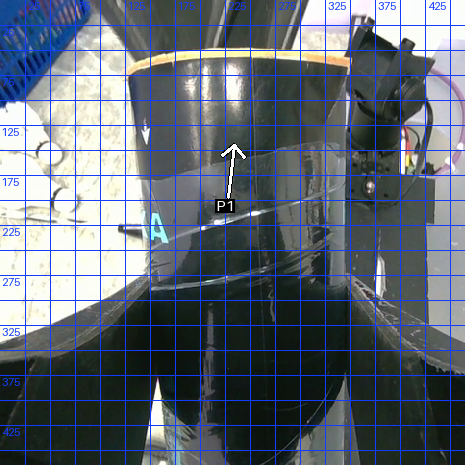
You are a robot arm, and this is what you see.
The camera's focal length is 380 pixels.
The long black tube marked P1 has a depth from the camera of 9.0 cm.
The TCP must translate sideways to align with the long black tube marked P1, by 0.3 cm left.
